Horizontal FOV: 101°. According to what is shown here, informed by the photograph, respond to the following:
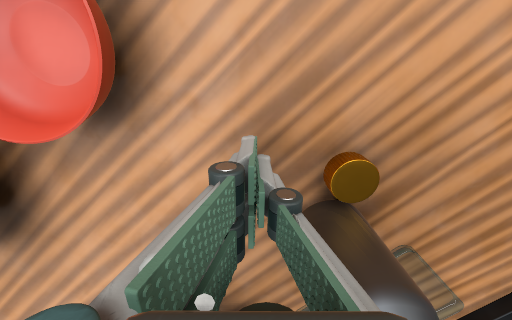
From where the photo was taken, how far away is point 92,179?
0.220 metres

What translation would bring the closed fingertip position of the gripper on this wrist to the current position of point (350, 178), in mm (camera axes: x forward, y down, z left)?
(21, 2, -87)

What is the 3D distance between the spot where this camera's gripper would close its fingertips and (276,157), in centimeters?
4.5

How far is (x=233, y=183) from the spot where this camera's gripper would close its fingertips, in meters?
0.071

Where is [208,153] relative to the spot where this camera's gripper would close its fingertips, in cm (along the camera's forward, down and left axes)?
(3.5, -2.1, 4.7)

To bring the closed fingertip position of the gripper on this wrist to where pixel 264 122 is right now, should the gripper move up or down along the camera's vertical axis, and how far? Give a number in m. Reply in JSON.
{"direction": "up", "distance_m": 0.050}

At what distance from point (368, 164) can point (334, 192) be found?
39mm

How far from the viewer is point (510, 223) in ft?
0.793

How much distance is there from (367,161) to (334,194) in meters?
0.042

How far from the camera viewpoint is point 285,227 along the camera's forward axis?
4.13 inches

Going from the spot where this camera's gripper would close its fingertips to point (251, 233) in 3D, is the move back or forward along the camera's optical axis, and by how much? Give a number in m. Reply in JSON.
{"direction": "back", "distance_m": 0.038}

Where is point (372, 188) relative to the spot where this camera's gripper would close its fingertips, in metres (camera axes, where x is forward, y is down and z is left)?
(0.025, 0.012, -0.109)

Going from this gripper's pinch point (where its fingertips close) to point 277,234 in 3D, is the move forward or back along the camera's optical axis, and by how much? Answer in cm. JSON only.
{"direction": "back", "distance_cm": 5.6}

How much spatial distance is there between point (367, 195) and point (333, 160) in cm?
4.5

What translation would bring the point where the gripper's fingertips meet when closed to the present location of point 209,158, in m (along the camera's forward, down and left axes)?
(0.037, -0.016, 0.046)

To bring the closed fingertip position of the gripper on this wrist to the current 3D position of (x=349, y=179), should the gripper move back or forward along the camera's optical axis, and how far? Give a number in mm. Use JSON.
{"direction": "forward", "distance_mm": 21}

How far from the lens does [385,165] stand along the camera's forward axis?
8.48 inches

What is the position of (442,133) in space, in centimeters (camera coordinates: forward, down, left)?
(20.4, -2.5, -17.8)

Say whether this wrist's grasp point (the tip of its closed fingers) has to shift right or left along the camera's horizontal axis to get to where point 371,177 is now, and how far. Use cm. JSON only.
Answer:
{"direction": "right", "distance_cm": 10.6}

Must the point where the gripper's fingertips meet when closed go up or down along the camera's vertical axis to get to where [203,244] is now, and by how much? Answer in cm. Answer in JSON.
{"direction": "down", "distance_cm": 1.7}
